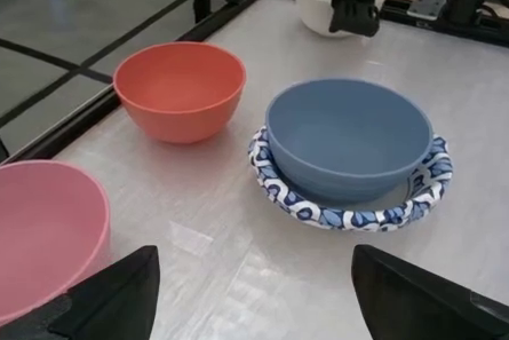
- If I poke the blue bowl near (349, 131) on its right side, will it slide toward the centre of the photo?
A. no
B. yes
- B.
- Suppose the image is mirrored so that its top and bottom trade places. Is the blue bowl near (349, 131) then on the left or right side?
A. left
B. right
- B.
